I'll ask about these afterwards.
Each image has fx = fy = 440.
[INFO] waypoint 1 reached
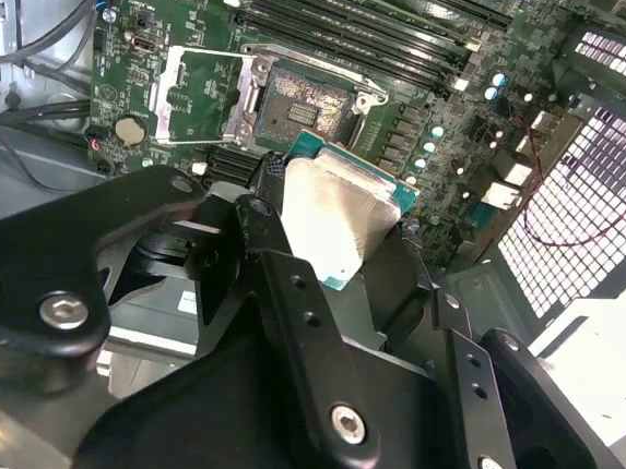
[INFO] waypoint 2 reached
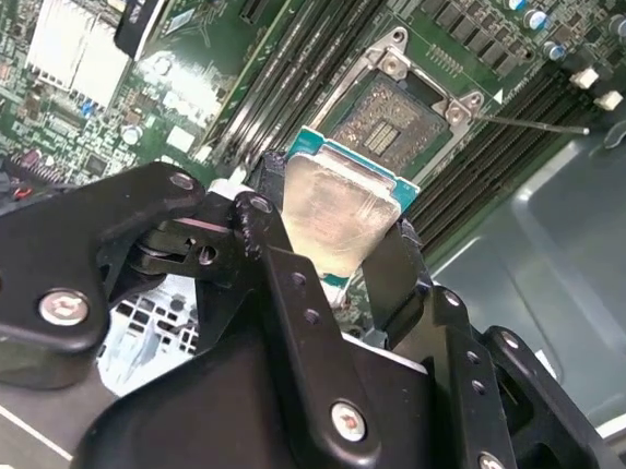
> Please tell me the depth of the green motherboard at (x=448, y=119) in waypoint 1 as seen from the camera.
12.0 inches
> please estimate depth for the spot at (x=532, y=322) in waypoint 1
10.4 inches
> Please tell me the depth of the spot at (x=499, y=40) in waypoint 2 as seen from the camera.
8.7 inches
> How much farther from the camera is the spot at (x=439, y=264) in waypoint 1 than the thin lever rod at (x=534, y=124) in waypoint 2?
5.3 inches
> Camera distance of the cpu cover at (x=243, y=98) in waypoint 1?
11.3 inches
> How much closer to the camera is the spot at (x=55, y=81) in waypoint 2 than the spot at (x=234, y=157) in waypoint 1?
3.6 inches
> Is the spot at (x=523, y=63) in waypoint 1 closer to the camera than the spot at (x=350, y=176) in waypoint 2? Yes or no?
no
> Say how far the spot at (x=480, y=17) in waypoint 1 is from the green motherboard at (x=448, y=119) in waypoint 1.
2.6 inches
